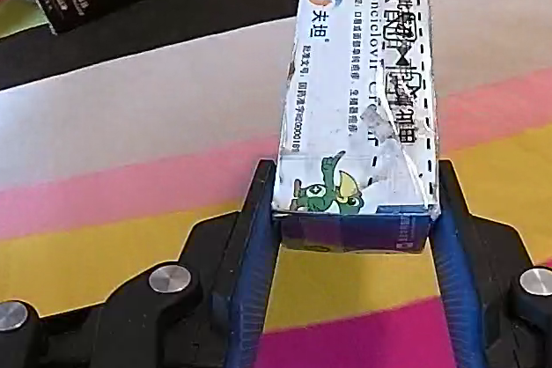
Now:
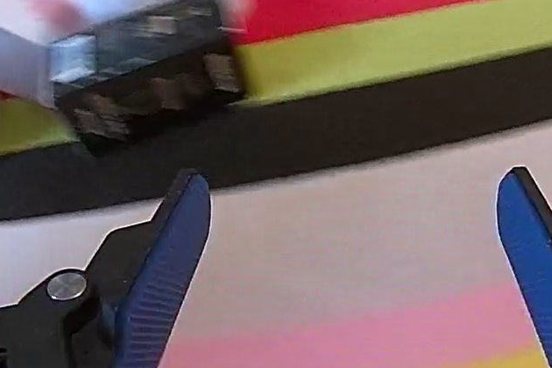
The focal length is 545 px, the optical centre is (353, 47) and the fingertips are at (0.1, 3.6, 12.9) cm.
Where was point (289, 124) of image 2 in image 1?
out of view
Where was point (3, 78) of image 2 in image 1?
out of view
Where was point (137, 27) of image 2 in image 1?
out of view
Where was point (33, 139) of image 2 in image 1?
[11, 28]
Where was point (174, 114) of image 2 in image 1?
out of view
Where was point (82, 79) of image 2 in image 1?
out of view
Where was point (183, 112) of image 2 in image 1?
out of view
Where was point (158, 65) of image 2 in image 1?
out of view
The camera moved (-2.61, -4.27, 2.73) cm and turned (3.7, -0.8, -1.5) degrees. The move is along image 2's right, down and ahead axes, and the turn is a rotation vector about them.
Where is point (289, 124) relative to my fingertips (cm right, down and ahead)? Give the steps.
Same point in image 1: out of view, so can't triangulate
Depth ≈ 22.1 cm
Right of the camera = (x − centre x) × depth / focal length = (289 − 353) × 22.1 / 545 = -2.6 cm
Down from the camera = (y − centre y) × depth / focal length = (124 − 47) × 22.1 / 545 = 3.1 cm
Offset = (right, down, depth) − fingertips = (-2.6, 3.1, 22.1) − (0.1, 3.6, 12.9) = (-2.7, -0.5, 9.2) cm
Is that point where the fingertips would close? no
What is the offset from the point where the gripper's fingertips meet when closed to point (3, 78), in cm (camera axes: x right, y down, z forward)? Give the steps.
Same point in image 1: out of view, so can't triangulate
Depth ≈ 21.9 cm
Right of the camera ≈ -16.6 cm
Down from the camera ≈ 1.5 cm
Offset = (right, down, depth) − fingertips = (-16.6, 1.5, 21.9) − (0.1, 3.6, 12.9) = (-16.7, -2.1, 9.0) cm
Is that point where the fingertips would close? no
